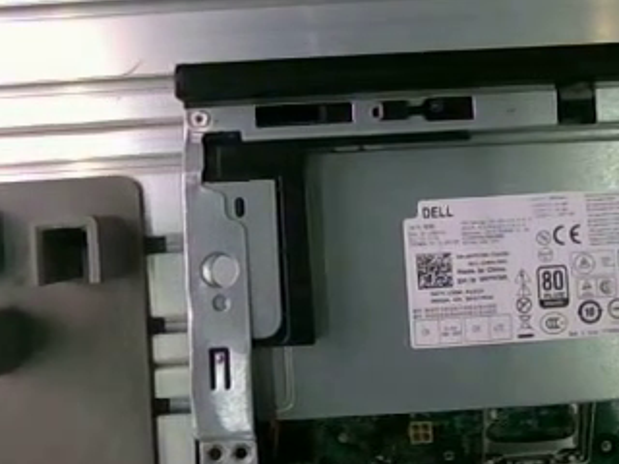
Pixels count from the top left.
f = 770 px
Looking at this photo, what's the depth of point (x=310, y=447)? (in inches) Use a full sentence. Relative to the camera, point (x=310, y=447) sits at a depth of 14.2 in.
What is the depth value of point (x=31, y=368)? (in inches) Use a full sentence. The distance from the camera to point (x=31, y=368) comes out to 14.9 in.
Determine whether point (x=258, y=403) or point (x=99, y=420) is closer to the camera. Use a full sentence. Of the two, point (x=258, y=403) and point (x=99, y=420), the one nearest the camera is point (x=258, y=403).
